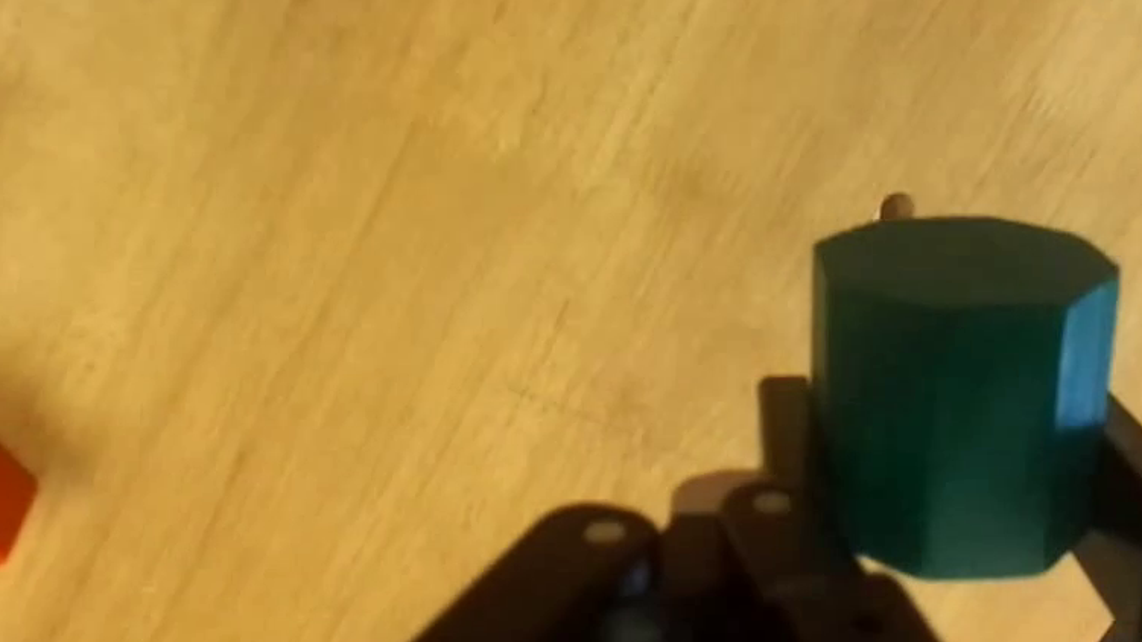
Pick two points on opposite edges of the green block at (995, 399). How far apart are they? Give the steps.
True size ≈ 3.7 cm
Edge pixels: (814, 393), (1109, 404)
Size in the image = √((1109 − 814)² + (404 − 393)²) = 295 px
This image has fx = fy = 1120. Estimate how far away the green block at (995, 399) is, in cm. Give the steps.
Distance from the camera = focal length × true size / size in the image = 1120 × 3.7 / 295 = 14.0 cm
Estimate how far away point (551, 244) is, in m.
0.252
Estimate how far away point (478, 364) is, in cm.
25.8
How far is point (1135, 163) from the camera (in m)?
0.292
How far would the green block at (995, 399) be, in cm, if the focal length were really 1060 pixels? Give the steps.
Distance from the camera = focal length × true size / size in the image = 1060 × 3.7 / 295 = 13.3 cm
